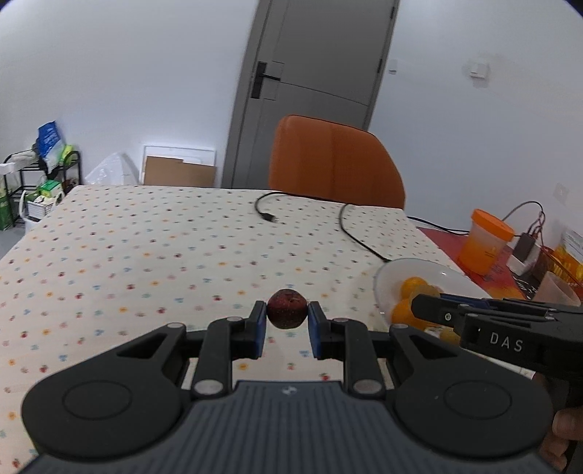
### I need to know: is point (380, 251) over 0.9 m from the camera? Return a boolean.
False

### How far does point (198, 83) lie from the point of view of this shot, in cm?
132

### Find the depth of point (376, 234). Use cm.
46

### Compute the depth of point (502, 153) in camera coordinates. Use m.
0.74

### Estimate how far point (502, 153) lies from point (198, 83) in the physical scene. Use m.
1.57

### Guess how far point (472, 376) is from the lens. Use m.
0.05

